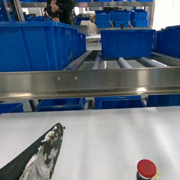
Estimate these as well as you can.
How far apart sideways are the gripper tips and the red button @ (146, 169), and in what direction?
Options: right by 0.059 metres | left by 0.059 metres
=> right by 0.059 metres
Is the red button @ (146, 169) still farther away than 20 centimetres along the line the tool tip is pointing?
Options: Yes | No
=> No
